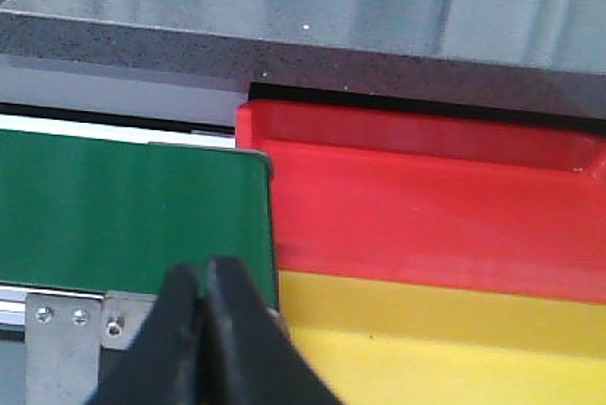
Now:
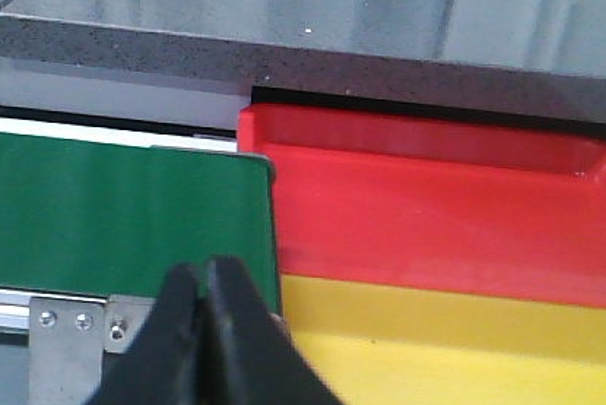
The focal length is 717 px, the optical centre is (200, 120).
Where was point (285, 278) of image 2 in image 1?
[283, 274]
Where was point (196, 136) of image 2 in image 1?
[194, 132]
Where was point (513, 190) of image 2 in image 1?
[511, 187]
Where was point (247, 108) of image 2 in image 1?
[245, 105]
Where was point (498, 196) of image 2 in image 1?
[497, 192]
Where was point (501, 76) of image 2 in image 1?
[500, 72]
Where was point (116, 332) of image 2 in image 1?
[112, 328]
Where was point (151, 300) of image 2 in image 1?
[148, 297]
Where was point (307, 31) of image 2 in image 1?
[305, 27]
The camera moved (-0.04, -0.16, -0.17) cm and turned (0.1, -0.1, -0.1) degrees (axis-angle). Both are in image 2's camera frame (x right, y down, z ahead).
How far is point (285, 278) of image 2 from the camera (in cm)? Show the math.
Same point in image 1: (283, 274)
Lens distortion: small
Without the rotation = (283, 274) rotated by (-0.1, 0.1, 0.1) degrees = (284, 275)
Shift in y = 275 - 278 = -3 px, too small to triangulate
Depth ≈ 40.1 cm
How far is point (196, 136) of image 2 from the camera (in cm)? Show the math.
Same point in image 1: (194, 132)
Lens distortion: small
Without the rotation = (194, 132) rotated by (-0.1, 0.1, 0.1) degrees = (195, 133)
Shift in y = 133 - 136 = -3 px, too small to triangulate
Depth ≈ 63.9 cm
